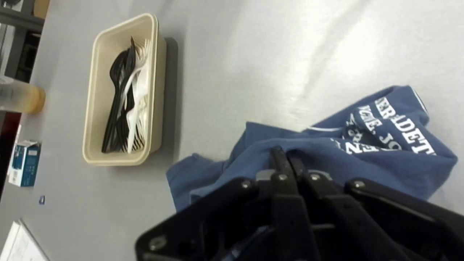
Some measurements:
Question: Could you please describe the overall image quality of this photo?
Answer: The photo is a little soft and grainy, but the main objects can be made out.

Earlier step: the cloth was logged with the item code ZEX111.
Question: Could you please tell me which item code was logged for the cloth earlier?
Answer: Item code ZEX111

Question: How far apart are the thing located at [17, 96] and the beige tray located at [101, 79] in real space, point to point (mm)?
Answer: The distance is about 273 mm.

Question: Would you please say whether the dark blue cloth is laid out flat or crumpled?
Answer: The dark blue cloth is crumpled.

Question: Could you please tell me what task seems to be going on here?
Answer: Handling a dark blue cloth

